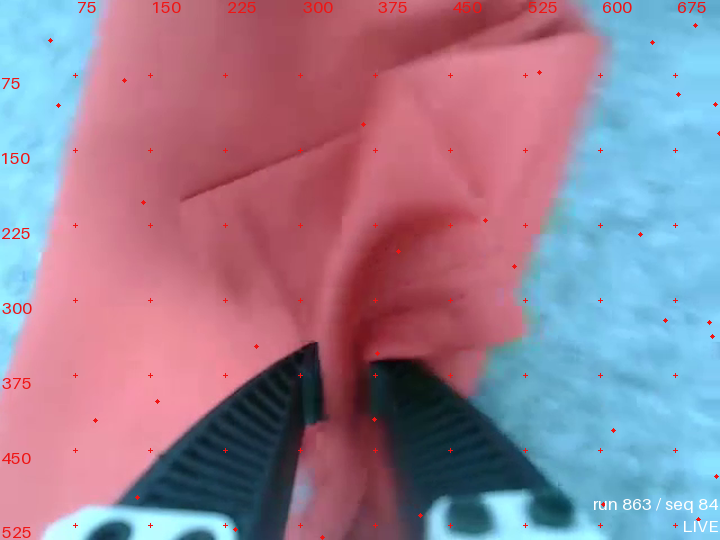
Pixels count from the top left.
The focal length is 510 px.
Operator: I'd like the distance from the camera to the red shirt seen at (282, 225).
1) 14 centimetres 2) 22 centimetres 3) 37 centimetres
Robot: 1
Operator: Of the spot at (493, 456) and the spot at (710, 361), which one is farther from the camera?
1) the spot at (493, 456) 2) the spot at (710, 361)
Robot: 2
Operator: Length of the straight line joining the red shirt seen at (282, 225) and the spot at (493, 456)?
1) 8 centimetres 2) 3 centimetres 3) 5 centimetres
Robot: 1
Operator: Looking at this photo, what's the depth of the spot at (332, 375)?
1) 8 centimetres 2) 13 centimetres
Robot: 2
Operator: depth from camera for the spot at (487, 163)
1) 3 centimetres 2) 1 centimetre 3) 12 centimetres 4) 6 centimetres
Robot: 3
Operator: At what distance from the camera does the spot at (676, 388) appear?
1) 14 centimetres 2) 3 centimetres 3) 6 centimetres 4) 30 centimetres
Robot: 1
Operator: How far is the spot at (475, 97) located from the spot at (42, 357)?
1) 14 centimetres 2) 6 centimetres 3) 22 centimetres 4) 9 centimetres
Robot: 1
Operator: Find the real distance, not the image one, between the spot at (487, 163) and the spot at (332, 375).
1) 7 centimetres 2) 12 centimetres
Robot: 1
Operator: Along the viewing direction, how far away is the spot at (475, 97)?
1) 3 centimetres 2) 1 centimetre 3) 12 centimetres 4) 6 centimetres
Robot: 3
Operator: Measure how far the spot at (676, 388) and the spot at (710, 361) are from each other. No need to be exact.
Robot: 1 centimetre
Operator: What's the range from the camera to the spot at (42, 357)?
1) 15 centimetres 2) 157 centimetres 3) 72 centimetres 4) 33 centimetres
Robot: 1
